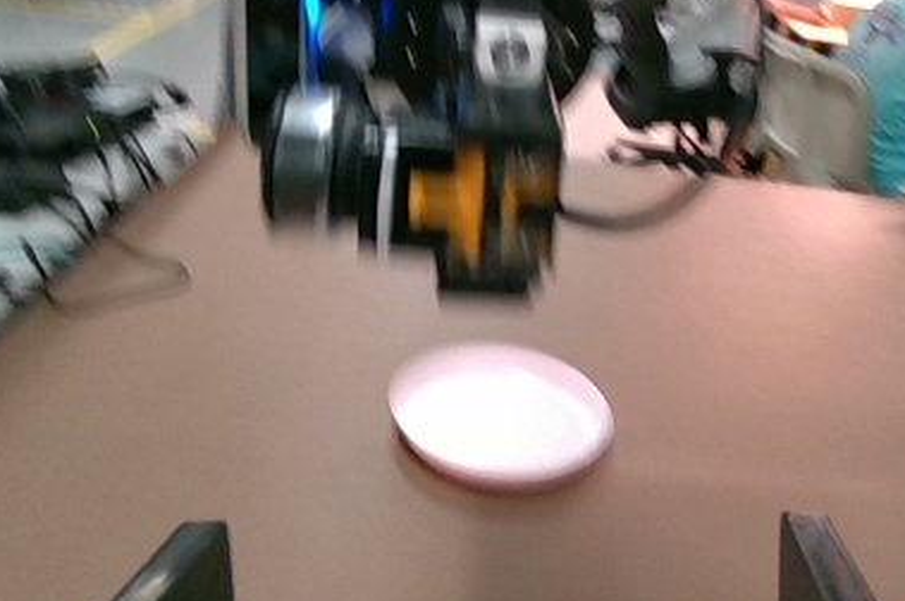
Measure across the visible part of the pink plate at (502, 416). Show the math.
True size ≈ 18.8 cm
Edge pixels: (392, 418), (612, 418)
Size in pixels = 612 - 392 = 220 px
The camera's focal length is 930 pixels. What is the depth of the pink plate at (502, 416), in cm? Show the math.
Distance = focal length * true size / size in pixels = 930 * 18.8 / 220 = 79.5 cm
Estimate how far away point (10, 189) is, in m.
1.021
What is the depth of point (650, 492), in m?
0.749
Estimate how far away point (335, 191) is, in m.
0.354
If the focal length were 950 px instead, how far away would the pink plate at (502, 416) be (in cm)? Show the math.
Distance = focal length * true size / size in pixels = 950 * 18.8 / 220 = 81.2 cm
